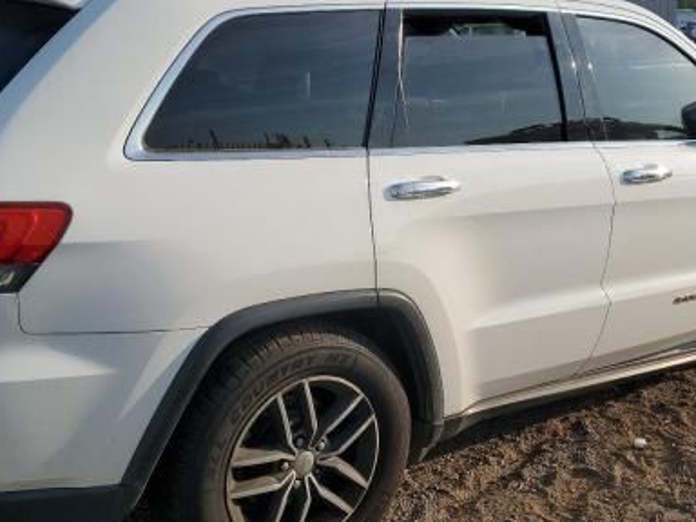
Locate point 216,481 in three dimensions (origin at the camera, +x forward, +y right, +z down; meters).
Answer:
(2.68, -0.36, 0.60)

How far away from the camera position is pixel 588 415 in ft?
13.5

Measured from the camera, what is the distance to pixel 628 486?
3525 mm

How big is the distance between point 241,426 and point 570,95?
5.59 feet

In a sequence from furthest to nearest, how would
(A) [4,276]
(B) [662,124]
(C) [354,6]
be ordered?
(B) [662,124], (C) [354,6], (A) [4,276]

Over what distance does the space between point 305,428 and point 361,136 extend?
873 millimetres

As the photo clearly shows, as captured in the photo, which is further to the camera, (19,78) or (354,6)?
(354,6)

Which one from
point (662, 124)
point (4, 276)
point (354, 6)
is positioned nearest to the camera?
point (4, 276)

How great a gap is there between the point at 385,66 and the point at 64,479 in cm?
152

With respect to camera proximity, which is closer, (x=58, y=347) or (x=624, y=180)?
(x=58, y=347)

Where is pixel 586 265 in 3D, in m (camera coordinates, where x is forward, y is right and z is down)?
(3.42, 0.83, 0.02)

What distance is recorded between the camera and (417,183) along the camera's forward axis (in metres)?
2.92

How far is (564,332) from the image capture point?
3.40 meters

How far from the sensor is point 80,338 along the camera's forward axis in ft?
7.87

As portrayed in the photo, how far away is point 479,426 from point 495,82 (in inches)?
58.3

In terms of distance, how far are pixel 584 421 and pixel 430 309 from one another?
140 cm

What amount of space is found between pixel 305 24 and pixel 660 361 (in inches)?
79.8

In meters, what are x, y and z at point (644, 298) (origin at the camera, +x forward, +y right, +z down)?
(3.63, 1.10, 0.14)

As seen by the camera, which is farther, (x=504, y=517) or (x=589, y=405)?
(x=589, y=405)

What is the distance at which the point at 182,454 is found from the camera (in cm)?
262

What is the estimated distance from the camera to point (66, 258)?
7.76 ft

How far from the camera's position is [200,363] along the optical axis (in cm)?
252

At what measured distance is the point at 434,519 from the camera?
3.33 metres
